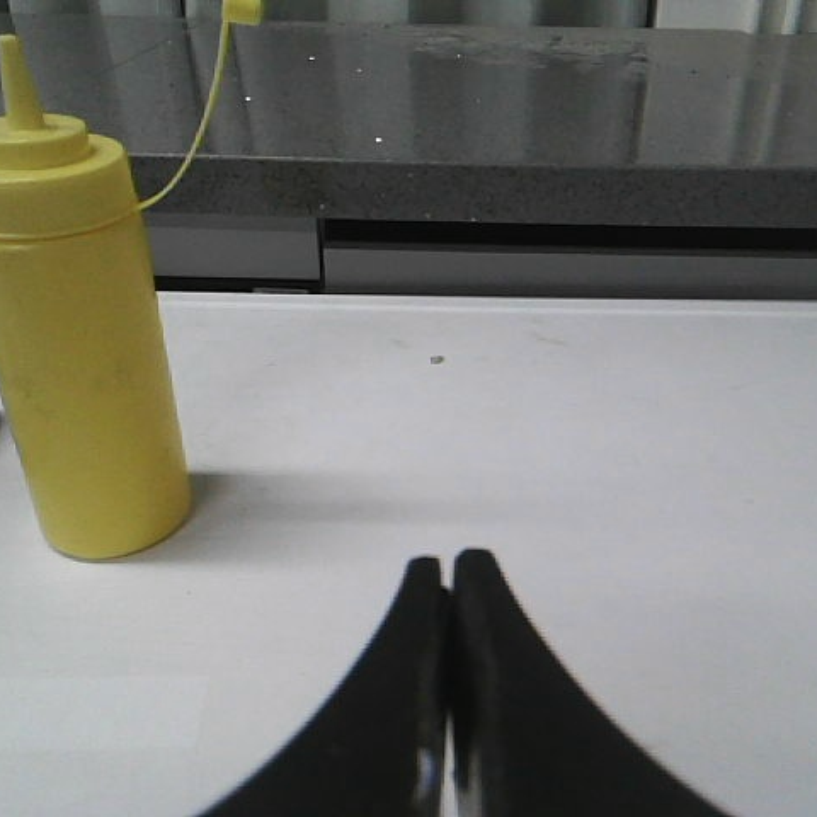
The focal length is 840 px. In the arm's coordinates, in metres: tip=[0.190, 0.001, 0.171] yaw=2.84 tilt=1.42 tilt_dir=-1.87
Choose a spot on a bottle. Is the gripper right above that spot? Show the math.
Bottle: pixel (68, 349)
Where the gripper would land: below the image
Gap right in the image ≈ -0.138 m
Gap up in the image ≈ 0.178 m
Image right, in the arm's axes = (cos(yaw), sin(yaw)) = (cos(2.84), sin(2.84)) = (-0.955, 0.297)
Image up, in the arm's axes = (-sin(yaw), cos(yaw)) = (-0.297, -0.955)
Move = gap right · image right + gap up · image up = -0.138 · (-0.955, 0.297) + 0.178 · (-0.297, -0.955) = (0.079, -0.211) m
Goal = tip + move = (0.190, 0.001) + (0.079, -0.211) = (0.269, -0.210) m
Length of the move = √(0.079² + (-0.211)²) = 0.225 m
Lined up (within 0.02 m)? 0.225 ≥ 0.02, so no
